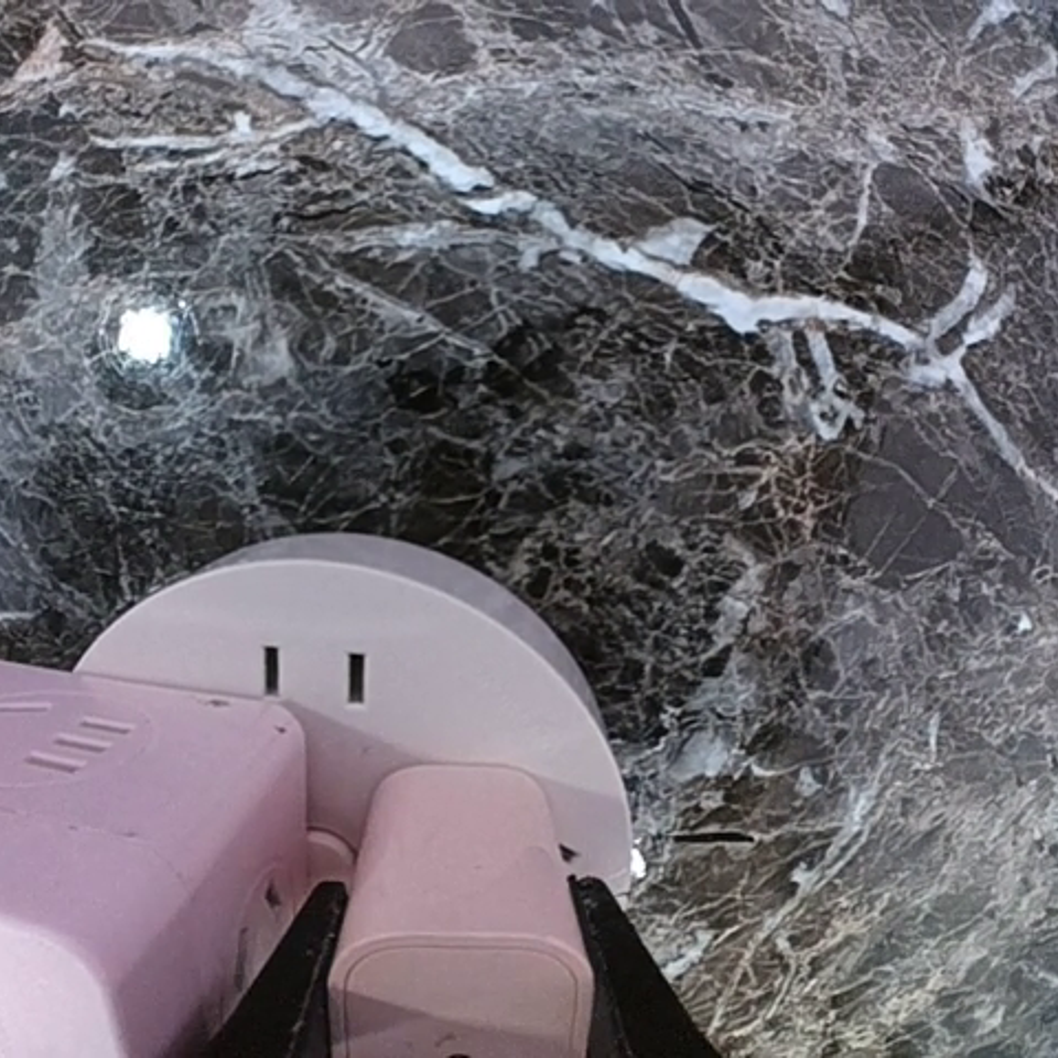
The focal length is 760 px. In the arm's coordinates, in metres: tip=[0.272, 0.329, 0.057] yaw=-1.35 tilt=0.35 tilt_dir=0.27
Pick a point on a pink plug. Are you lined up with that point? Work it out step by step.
Pink plug: pixel (448, 904)
Spot straight below the gripper: (462, 915)
Gap right in the picture ≈ -0.001 m
Gap up in the picture ≈ 0.014 m
Picture right, in the arm's axes = (cos(yaw), sin(yaw)) = (cos(-1.35), sin(-1.35)) = (0.219, -0.976)
Picture up, in the arm's axes = (-sin(yaw), cos(yaw)) = (0.976, 0.219)
Move = gap right × picture right + gap up × picture up = -0.001 × (0.219, -0.976) + 0.014 × (0.976, 0.219) = (0.013, 0.004) m
Target = tip + move = (0.272, 0.329) + (0.013, 0.004) = (0.285, 0.333) m
Length of the move = √(0.013² + 0.004²) = 0.014 m
Lined up (within 0.02 m)? 0.014 < 0.02, so yes
